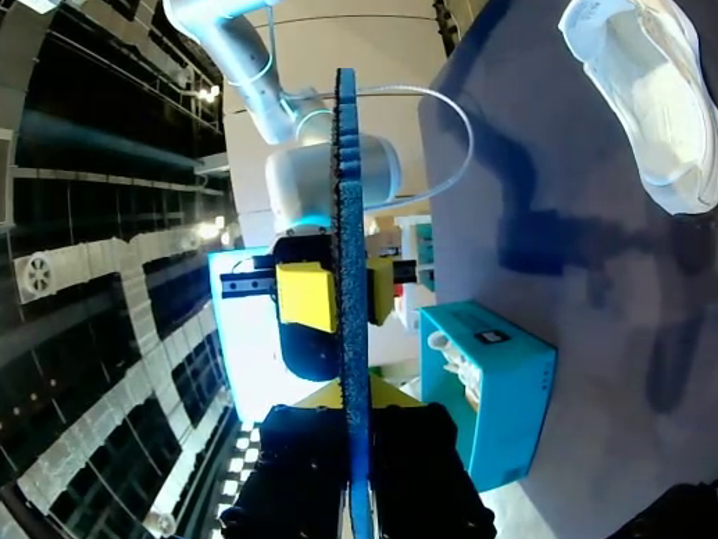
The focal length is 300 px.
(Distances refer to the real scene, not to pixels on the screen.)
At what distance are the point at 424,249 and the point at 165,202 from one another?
16.860ft

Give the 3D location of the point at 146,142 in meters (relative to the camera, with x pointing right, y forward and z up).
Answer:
(-3.847, 3.916, 2.273)

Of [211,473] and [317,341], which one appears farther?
[211,473]

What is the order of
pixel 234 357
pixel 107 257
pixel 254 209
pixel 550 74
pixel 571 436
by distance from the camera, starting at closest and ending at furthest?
pixel 550 74 < pixel 571 436 < pixel 234 357 < pixel 254 209 < pixel 107 257

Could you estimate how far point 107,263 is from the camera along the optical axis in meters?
3.266

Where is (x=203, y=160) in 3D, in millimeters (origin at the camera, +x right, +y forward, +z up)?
(-3407, 5469, 2369)

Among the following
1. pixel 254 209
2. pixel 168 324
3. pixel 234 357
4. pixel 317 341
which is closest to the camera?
pixel 317 341

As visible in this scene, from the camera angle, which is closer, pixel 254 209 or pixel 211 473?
pixel 254 209

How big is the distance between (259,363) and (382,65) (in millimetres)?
2258

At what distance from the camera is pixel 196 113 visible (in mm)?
5249

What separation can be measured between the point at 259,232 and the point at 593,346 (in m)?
2.273

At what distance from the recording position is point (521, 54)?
1.079 ft

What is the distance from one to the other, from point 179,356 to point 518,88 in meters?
6.205

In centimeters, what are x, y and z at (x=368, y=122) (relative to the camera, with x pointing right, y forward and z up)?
(7.2, 199.7, 109.0)

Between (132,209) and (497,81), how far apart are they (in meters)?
5.347

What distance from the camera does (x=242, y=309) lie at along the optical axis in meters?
1.518

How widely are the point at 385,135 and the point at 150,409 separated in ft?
17.755

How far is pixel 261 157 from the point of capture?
2020 mm

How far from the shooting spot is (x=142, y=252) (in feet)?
13.421

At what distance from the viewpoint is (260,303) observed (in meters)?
1.522

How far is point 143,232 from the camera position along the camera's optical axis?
4123 mm

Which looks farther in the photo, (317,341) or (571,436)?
(571,436)

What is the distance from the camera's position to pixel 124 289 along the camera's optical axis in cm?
360.9
